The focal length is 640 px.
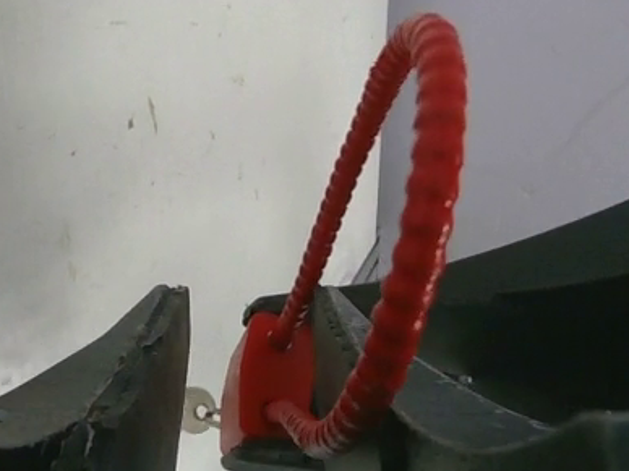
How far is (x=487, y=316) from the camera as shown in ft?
0.54

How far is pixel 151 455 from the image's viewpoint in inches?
3.89

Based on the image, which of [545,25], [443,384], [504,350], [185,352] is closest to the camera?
[443,384]

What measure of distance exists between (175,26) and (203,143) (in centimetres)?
5.7

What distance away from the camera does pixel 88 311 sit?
0.721 feet

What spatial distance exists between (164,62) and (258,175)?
12.6 centimetres

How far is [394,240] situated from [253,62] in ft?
1.61

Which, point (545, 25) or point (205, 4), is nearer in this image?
point (205, 4)

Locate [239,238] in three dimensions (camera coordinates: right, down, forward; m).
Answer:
(-0.042, 0.002, 0.349)

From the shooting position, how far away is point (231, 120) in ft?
1.04

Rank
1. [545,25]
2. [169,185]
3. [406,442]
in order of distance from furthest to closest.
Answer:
[545,25], [169,185], [406,442]

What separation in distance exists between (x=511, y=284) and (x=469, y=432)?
95 mm

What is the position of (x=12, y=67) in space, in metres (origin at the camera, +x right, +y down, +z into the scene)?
(-0.085, -0.047, 0.169)

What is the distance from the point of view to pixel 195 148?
0.933 feet

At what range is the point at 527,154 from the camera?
724mm

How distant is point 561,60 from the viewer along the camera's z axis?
0.68 m

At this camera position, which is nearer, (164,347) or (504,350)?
(164,347)

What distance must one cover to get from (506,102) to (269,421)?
626 millimetres

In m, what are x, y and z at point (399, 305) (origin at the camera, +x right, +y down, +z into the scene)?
(0.010, 0.008, 0.074)

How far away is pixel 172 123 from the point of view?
26.1cm

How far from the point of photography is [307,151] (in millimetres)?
455

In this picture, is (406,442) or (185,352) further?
(185,352)

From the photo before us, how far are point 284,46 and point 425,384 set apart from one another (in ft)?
1.07
